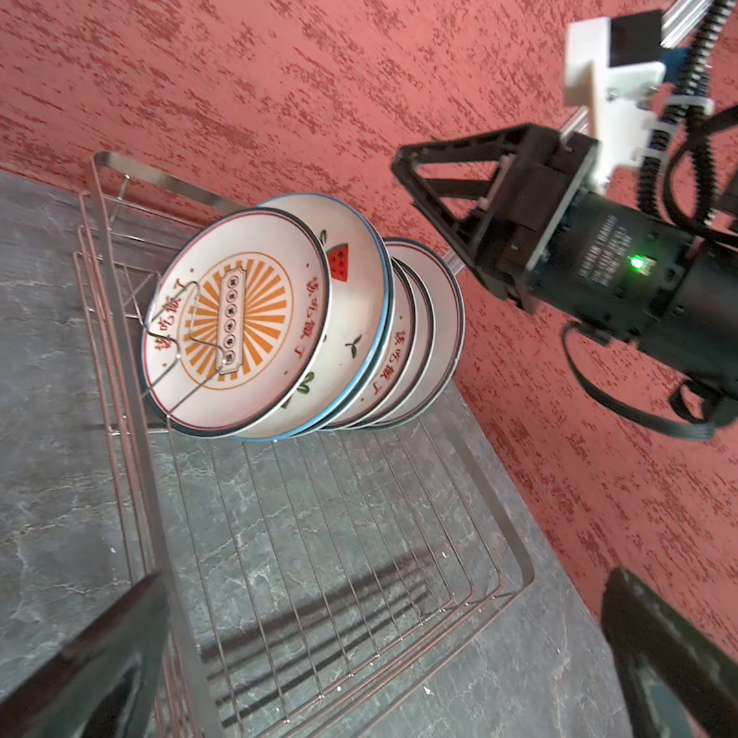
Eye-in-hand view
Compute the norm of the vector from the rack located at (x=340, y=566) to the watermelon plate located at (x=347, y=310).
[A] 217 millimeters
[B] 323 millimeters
A

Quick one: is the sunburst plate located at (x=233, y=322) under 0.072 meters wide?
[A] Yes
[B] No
B

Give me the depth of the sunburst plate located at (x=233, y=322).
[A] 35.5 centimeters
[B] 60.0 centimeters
A

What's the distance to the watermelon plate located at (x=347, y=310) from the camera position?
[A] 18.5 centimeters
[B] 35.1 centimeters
B

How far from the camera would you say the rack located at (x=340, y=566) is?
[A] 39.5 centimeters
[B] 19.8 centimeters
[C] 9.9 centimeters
A

